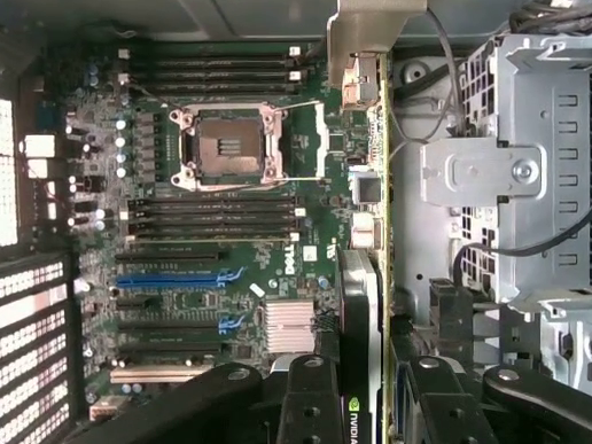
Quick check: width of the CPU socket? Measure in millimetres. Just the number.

86

